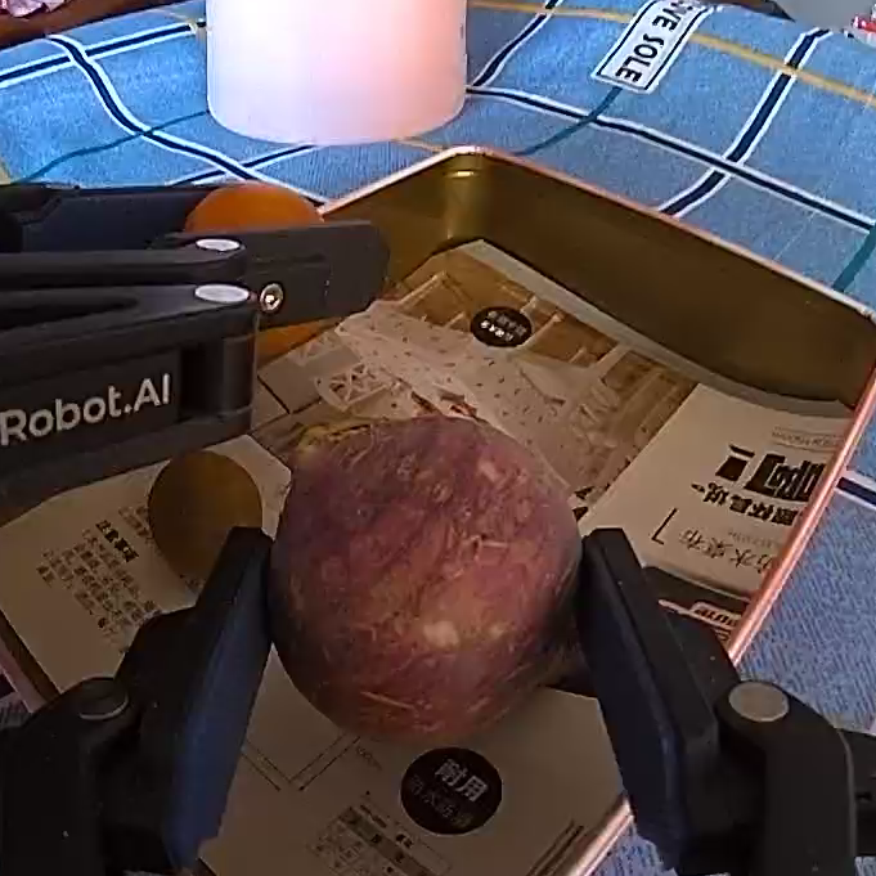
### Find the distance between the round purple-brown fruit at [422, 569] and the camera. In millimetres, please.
about 97 mm

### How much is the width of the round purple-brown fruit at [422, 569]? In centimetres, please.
about 4.2 cm

